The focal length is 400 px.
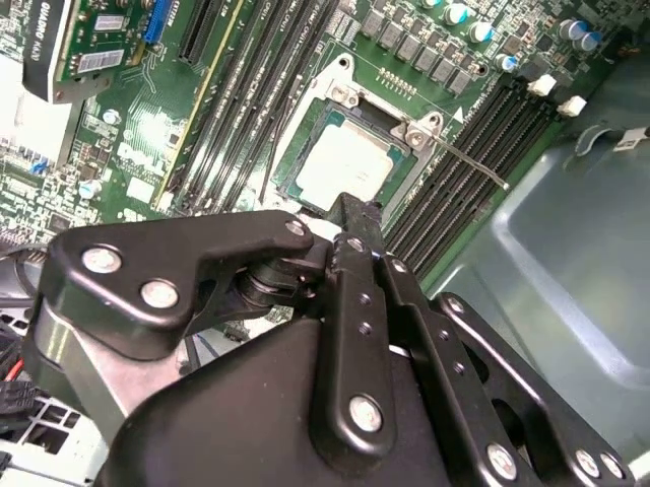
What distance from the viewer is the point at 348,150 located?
21.1 centimetres

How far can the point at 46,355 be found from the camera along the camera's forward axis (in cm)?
7.1

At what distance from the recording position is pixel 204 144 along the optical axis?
0.213 meters

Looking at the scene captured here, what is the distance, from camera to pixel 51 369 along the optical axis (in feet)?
0.238

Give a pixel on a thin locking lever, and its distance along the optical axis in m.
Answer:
(484, 169), 0.220 m

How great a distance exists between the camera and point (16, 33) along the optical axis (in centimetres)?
19.0

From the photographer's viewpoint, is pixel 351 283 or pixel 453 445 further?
pixel 351 283

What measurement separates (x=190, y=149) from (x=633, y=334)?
207 millimetres

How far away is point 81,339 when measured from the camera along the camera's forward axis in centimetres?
6.5

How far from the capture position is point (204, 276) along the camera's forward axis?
86 millimetres

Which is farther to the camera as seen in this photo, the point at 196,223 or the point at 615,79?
the point at 615,79

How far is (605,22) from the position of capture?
191 millimetres

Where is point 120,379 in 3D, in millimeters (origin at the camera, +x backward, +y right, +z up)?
(-63, -32, -22)

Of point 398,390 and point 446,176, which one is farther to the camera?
point 446,176

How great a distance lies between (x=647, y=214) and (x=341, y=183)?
135 millimetres

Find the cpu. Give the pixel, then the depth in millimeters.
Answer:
[344,165], 215 millimeters

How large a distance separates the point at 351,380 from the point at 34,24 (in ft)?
0.483

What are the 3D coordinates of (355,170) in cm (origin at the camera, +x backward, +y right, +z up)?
(-21.6, 1.7, 3.8)

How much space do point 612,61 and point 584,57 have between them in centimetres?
1.5
